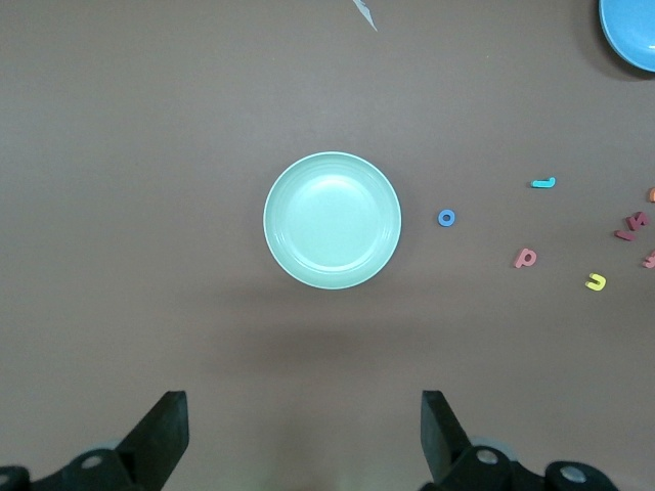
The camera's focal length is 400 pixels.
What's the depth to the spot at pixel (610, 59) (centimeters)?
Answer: 55.6 centimeters.
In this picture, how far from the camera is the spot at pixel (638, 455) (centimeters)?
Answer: 64.9 centimeters.
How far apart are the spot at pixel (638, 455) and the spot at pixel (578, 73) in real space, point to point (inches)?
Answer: 24.3 inches.
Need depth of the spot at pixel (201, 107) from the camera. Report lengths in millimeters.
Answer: 566 millimeters.
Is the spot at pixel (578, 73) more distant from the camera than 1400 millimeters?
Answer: Nope.
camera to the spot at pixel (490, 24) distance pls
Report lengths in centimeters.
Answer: 54.8 centimeters.
